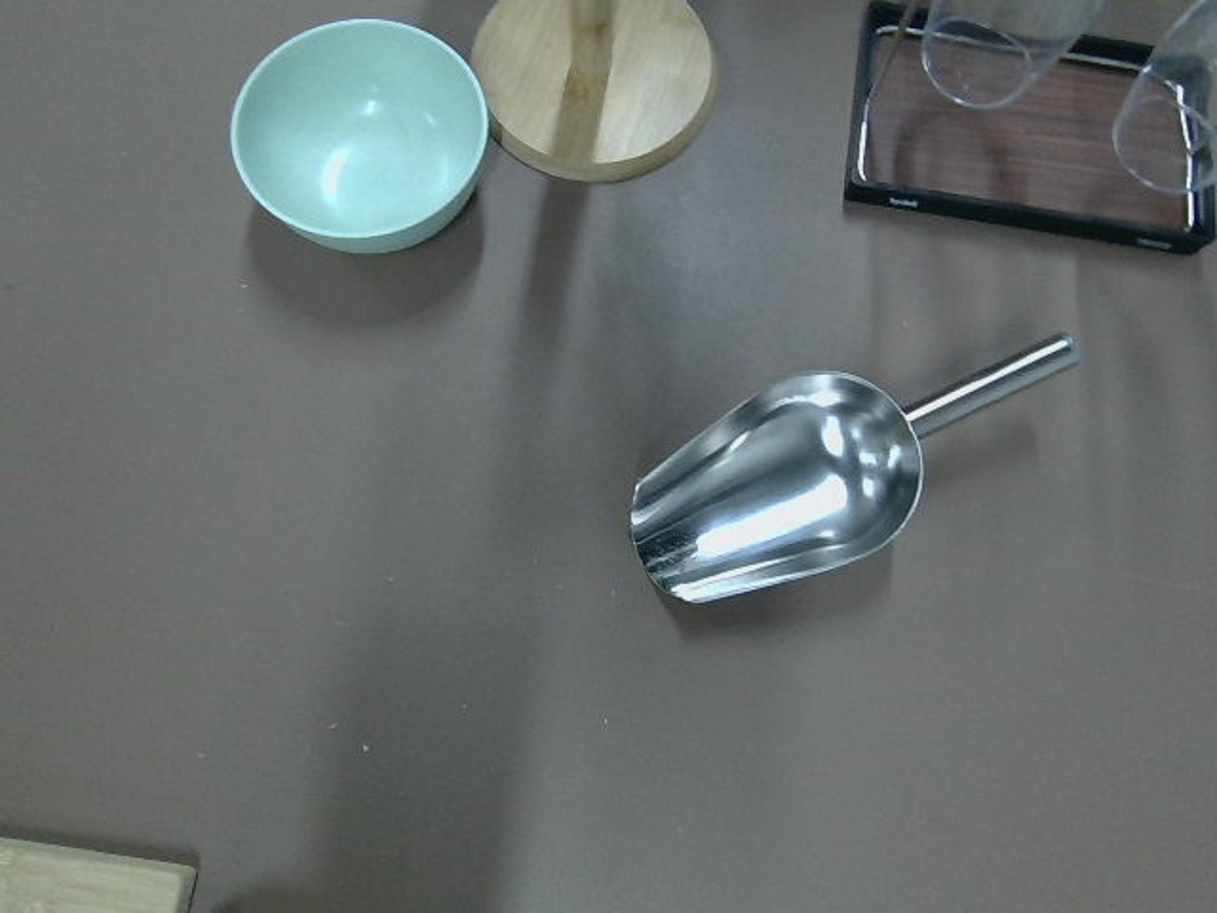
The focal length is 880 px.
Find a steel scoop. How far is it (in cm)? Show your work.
Location: (780, 485)
Endpoints: (833, 370), (884, 546)
Apparent size = √((884 - 833)² + (546 - 370)²) = 183 px
Real size ≈ 9.1 cm
Depth = focal length × real size / apparent size = 880 × 9.1 / 183 = 43.8 cm
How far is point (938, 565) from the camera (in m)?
0.461
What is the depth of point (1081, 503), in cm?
47.2
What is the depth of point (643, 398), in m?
0.482
